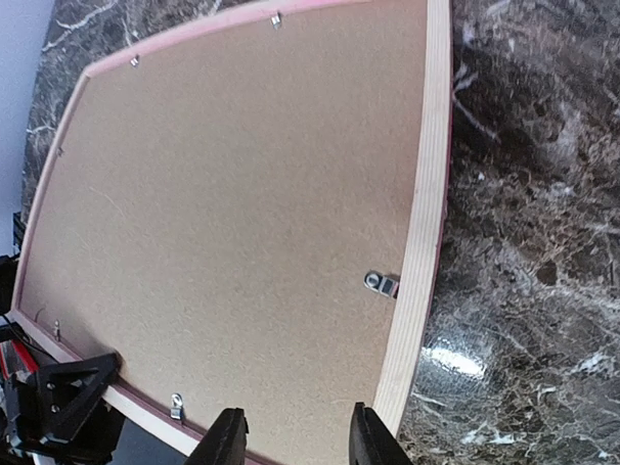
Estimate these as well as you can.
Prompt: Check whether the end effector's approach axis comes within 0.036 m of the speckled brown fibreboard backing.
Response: nope

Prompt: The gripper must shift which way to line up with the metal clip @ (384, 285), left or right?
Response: right

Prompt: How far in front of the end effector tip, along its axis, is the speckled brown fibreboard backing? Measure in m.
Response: 0.138 m

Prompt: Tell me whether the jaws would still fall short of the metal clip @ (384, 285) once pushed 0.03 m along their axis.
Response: yep

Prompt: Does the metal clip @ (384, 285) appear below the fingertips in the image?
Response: nope

